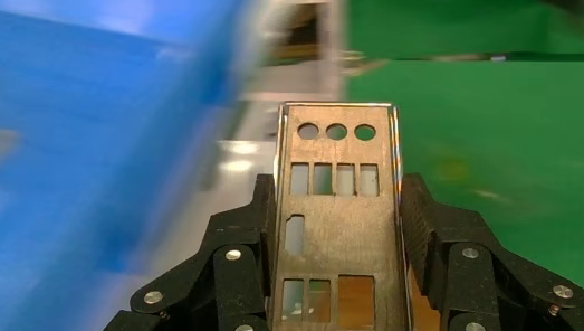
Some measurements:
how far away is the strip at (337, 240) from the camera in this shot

Roughly 164 millimetres.

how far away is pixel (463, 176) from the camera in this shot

Roughly 624 millimetres.

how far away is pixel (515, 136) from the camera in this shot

Roughly 675 millimetres.

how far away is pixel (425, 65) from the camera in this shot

Roughly 843 millimetres.

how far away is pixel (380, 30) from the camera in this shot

Roughly 1318 millimetres.

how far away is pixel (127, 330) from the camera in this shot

Roughly 96 millimetres.

